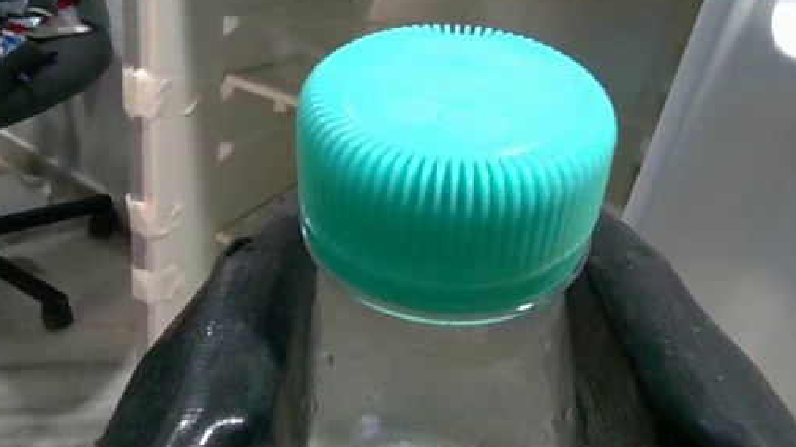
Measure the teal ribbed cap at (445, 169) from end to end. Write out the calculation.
True size ~ 3.2 cm
Edge pixels: (299, 169), (608, 169)
Size in the image = 608 - 299 = 309 px
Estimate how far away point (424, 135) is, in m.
0.061
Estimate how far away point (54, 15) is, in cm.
109.8
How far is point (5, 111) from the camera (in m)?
0.929
